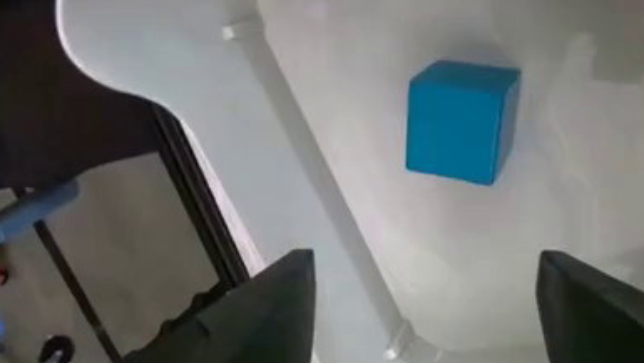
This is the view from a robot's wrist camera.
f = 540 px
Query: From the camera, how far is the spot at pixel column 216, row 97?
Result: 19.0 cm
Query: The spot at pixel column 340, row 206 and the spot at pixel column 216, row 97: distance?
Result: 6.9 cm
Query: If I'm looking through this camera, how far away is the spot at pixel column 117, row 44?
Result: 16.3 cm
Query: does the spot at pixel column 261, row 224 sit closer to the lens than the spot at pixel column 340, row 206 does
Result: yep
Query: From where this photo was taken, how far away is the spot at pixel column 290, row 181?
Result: 20.9 cm
